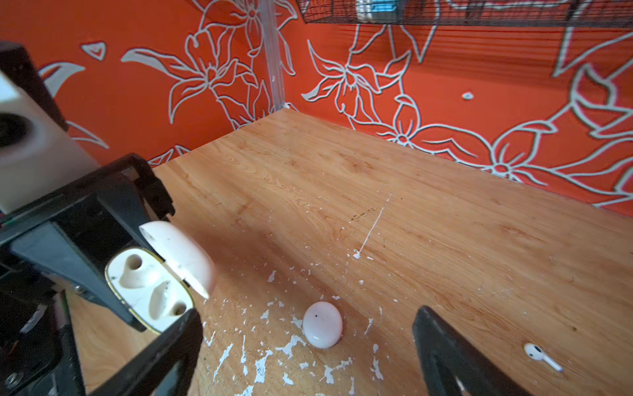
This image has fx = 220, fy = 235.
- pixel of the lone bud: [543, 356]
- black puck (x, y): No black puck in view.
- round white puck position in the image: [321, 323]
